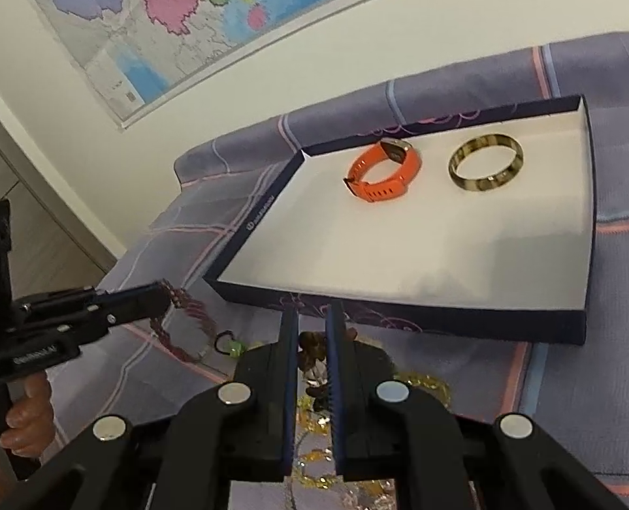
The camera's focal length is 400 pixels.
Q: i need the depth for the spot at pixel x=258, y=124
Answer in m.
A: Maybe 0.556 m.
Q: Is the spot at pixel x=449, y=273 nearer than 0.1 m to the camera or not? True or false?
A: false
